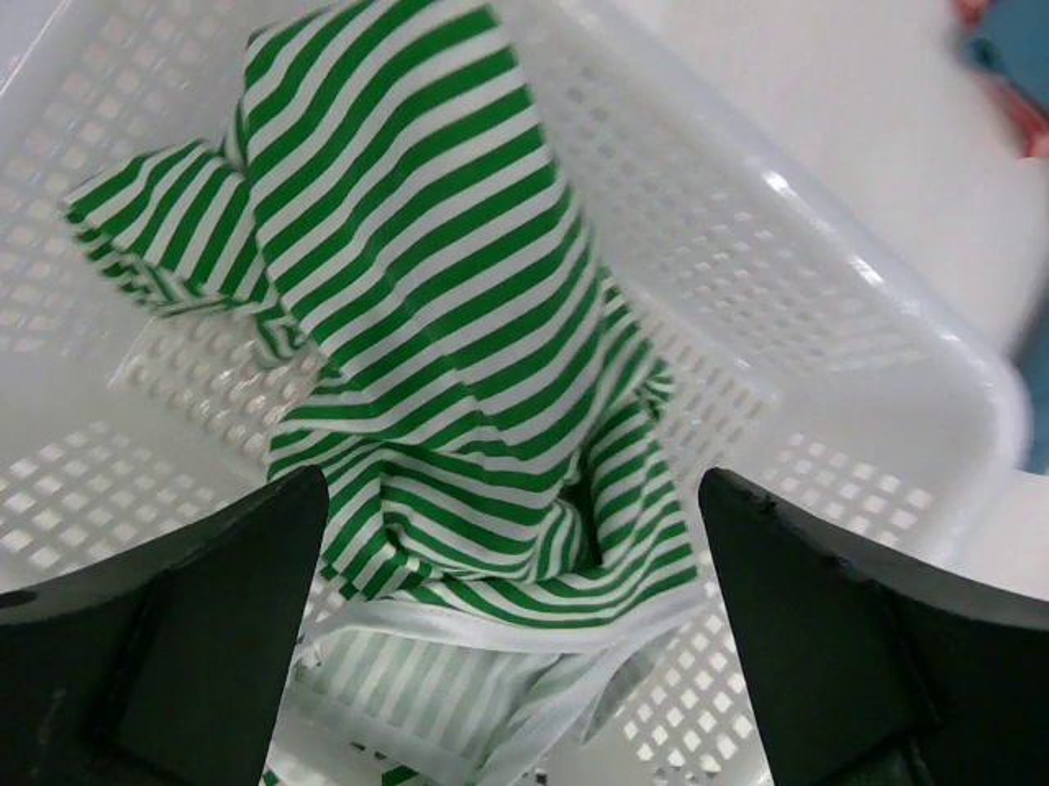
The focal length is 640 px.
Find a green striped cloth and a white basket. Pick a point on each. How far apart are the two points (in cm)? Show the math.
Green striped cloth: at (381, 208), depth ~ 17.5 cm
White basket: at (836, 385), depth ~ 28.6 cm
Difference across the image ~ 18.5 cm
Depth difference = 28.6 - 17.5 = 11.1 cm
Distance = sqrt(difference across the image**2 + depth difference**2) = sqrt(18.5**2 + 11.1**2) = 21.6 cm
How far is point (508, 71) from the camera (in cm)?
16.1
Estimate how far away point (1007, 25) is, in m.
0.30
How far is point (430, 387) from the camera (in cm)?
19.1
